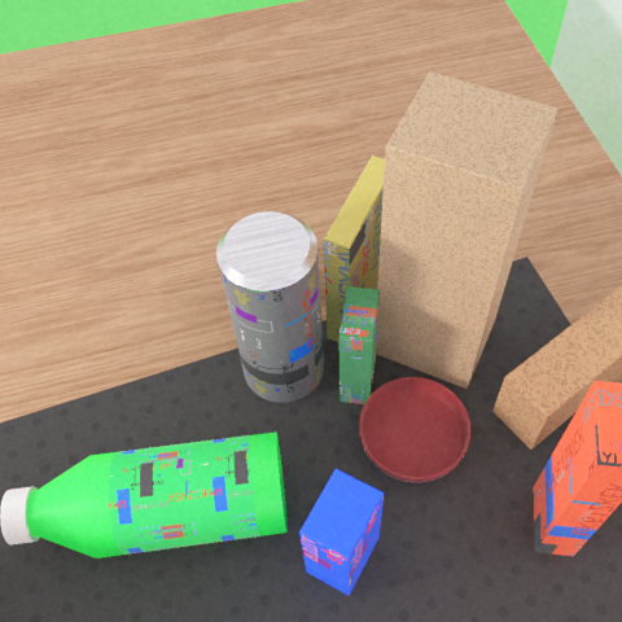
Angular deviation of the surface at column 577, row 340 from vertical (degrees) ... 90°
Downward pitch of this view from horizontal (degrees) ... 56°
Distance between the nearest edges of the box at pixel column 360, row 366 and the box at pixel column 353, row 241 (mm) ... 6 mm
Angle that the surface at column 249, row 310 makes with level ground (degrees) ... 90°
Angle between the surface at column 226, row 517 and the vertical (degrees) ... 36°
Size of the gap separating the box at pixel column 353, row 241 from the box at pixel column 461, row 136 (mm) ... 18 mm
